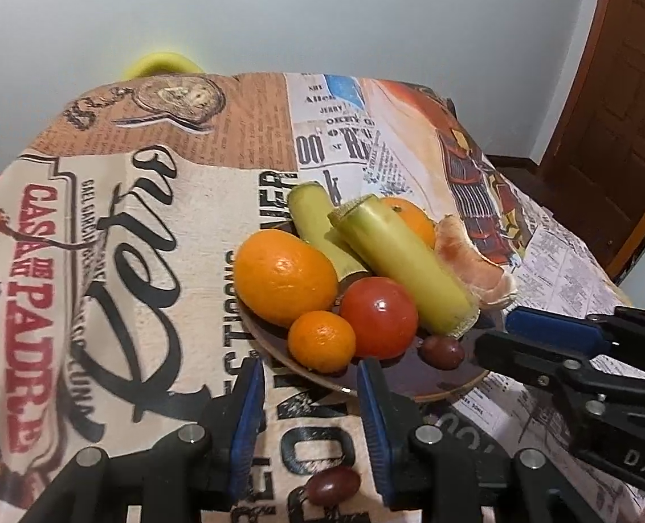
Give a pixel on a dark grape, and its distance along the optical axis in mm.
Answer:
[442,351], 194 mm

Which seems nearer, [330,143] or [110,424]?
[110,424]

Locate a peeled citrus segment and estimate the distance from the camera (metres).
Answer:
(476,268), 0.234 metres

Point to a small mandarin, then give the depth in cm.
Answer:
(322, 342), 16.2 cm

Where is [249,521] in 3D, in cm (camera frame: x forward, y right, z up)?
(13.0, -3.4, -12.3)

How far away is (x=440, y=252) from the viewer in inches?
10.55

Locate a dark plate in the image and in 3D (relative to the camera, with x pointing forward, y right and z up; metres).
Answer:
(428, 384), at (0.178, 0.059, -0.067)

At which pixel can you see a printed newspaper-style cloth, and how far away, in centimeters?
[86,282], 20.1 centimeters

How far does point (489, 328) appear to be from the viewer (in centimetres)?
22.6

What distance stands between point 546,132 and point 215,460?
2.357 m

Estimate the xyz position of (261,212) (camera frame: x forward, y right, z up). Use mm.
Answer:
(312, -55, 45)

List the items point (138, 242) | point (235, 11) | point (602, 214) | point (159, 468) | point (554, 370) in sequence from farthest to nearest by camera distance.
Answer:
1. point (602, 214)
2. point (235, 11)
3. point (138, 242)
4. point (554, 370)
5. point (159, 468)

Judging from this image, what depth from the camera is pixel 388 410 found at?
8.6 centimetres

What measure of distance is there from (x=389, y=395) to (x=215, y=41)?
4.018 feet

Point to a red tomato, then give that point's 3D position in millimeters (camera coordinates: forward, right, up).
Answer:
[379,316], at (182, 30, -29)

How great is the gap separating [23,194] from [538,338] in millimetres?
407

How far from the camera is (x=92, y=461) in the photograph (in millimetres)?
58

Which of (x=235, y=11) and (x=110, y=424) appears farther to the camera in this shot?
(x=235, y=11)

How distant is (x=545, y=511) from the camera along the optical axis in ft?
0.146

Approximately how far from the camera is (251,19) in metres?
0.950

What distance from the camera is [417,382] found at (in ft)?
0.597

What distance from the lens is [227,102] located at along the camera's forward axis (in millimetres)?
425

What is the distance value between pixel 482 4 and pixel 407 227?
5.156 ft
